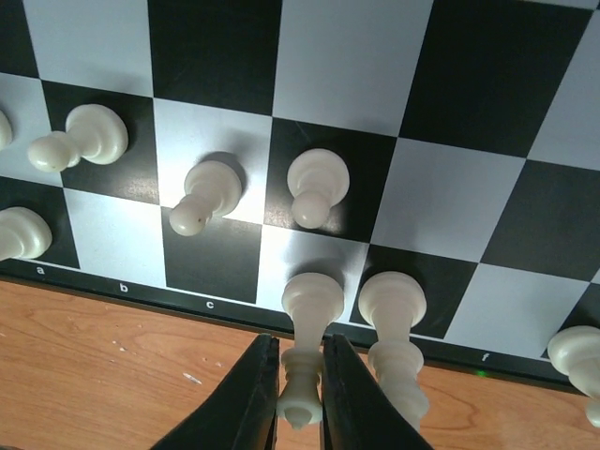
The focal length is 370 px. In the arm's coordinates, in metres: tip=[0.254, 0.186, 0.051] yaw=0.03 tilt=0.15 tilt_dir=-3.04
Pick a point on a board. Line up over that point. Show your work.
Board: pixel (455, 107)
Where the gripper would land: (305, 348)
Gap right in the image ~ 0.033 m
Gap up in the image ~ 0.057 m
Image right, in the arm's axes = (cos(yaw), sin(yaw)) = (cos(0.03), sin(0.03)) = (1.000, 0.030)
Image up, in the arm's axes = (-sin(yaw), cos(yaw)) = (-0.030, 1.000)
Move = gap right * image right + gap up * image up = 0.033 * (1.000, 0.030) + 0.057 * (-0.030, 1.000) = (0.031, 0.058) m
Goal = tip + move = (0.254, 0.186) + (0.031, 0.058) = (0.285, 0.244) m
Length of the move = sqrt(0.031**2 + 0.058**2) = 0.066 m
Lined up before moving (within 0.02 m)? 0.066 >= 0.02, so no
